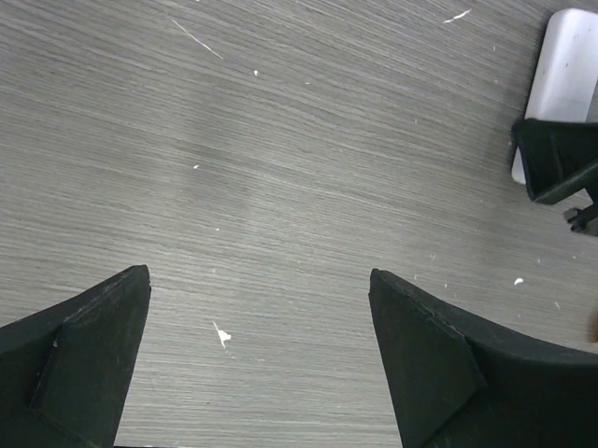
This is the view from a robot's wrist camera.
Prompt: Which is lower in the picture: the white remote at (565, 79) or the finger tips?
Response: the finger tips

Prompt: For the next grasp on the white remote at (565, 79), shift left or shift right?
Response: right

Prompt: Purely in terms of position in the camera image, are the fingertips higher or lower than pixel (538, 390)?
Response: higher

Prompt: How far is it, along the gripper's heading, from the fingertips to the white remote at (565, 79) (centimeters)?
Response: 20.4 centimeters

